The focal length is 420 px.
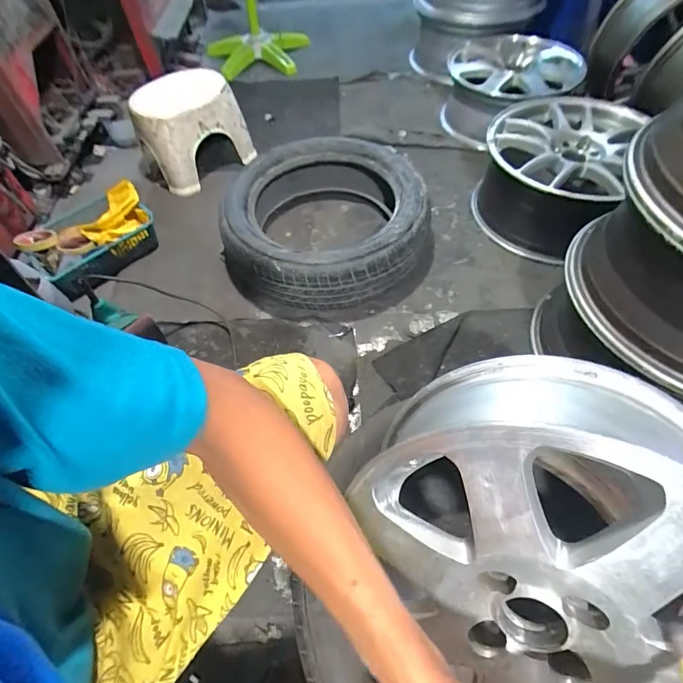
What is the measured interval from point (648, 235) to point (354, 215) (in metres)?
0.787

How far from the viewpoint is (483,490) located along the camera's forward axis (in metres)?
0.355

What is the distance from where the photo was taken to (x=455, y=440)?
1.169ft

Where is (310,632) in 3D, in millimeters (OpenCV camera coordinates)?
(-38, 355, 507)

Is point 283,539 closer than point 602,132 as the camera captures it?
Yes

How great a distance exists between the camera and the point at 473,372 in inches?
19.49

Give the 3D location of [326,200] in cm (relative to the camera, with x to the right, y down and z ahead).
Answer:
(-4.5, -42.5, 125.6)

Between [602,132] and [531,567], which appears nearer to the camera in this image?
[531,567]

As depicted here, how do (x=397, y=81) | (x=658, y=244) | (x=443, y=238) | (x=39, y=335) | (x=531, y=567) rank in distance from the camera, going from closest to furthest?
(x=39, y=335)
(x=531, y=567)
(x=658, y=244)
(x=443, y=238)
(x=397, y=81)

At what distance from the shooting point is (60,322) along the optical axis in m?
0.228

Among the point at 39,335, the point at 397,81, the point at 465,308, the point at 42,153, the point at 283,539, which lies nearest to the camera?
the point at 39,335

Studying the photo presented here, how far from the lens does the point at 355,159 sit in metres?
1.154

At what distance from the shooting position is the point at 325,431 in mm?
353

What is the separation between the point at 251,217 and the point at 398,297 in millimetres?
419

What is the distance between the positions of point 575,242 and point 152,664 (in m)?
0.894

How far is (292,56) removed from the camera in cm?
209.7

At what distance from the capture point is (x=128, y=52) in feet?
5.676

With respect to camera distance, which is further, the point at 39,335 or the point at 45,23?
the point at 45,23

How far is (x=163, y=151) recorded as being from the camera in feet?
4.034

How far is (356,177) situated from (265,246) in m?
0.427

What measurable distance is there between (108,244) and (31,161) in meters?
0.487

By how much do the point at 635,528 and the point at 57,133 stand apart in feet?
5.514

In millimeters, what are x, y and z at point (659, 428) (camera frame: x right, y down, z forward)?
(314, 86, 410)
